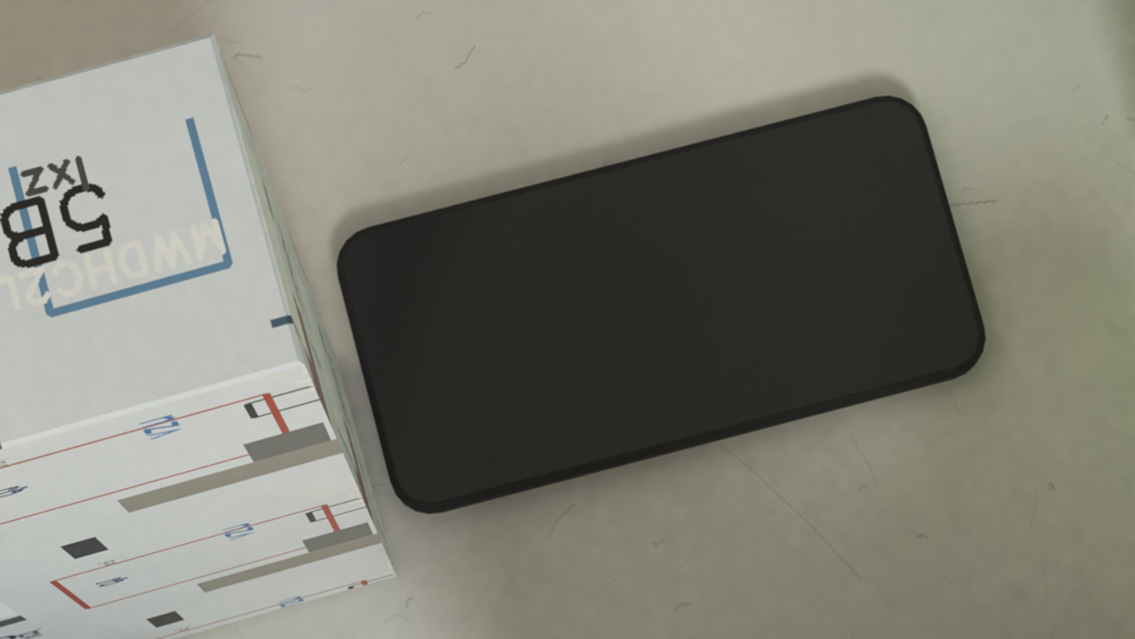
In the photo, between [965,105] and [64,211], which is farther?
[965,105]

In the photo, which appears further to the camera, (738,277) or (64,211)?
(738,277)

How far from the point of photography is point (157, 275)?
57.9 cm

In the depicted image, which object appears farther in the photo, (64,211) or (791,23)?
(791,23)

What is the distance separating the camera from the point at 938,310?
0.887 m

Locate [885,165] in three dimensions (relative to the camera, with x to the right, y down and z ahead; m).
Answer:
(0.079, -0.039, 0.893)

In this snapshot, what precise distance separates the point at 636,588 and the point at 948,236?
117 millimetres

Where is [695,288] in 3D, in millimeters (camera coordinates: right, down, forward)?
(32, -8, 888)

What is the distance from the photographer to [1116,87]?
906mm

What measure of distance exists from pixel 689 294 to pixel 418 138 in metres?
0.080

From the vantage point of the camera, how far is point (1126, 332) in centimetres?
89.4

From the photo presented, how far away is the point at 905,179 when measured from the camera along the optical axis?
89.3 cm

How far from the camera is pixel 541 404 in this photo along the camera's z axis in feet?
2.896

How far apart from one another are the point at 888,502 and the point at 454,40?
0.525ft

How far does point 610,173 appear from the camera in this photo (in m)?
0.893

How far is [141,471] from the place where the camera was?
0.632 m

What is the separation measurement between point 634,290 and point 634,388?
0.024m

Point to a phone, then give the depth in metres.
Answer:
(659, 304), 0.887 metres
